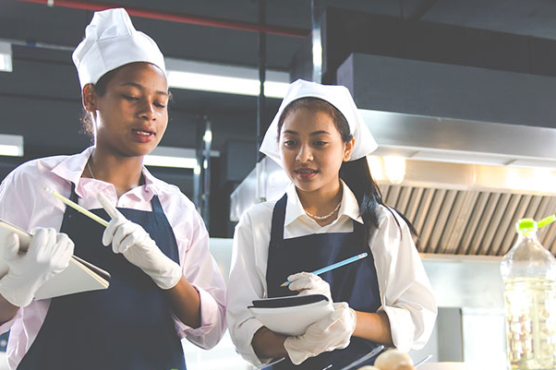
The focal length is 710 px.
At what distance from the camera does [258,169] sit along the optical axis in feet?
11.2

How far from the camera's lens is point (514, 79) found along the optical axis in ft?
9.95

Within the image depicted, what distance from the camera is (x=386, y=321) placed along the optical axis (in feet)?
5.46

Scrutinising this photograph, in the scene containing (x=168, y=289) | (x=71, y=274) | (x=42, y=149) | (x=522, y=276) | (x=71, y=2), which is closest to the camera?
(x=522, y=276)

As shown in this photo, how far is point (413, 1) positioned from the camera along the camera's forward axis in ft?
15.8

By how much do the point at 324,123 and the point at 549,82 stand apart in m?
1.58

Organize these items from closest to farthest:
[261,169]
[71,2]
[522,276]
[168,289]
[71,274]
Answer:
[522,276]
[71,274]
[168,289]
[261,169]
[71,2]

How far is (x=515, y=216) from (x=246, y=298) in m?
2.77

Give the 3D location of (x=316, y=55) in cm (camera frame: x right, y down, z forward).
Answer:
(17, -57, 319)

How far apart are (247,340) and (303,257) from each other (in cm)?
32

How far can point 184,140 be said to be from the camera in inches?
299

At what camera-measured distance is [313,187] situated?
75.3 inches

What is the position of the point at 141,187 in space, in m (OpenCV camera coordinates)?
(-0.34, 0.01, 1.86)

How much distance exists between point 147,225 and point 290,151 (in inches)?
16.9

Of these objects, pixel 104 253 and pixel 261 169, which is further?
pixel 261 169

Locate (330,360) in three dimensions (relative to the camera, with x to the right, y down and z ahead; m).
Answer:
(0.13, 0.43, 1.74)

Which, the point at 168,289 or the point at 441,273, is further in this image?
the point at 441,273

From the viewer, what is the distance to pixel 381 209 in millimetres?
1941

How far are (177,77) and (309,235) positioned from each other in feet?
10.4

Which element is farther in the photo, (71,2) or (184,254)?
(71,2)

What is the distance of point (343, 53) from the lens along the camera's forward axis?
345cm

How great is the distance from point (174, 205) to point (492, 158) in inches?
73.5

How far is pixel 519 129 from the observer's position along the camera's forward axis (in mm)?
2994
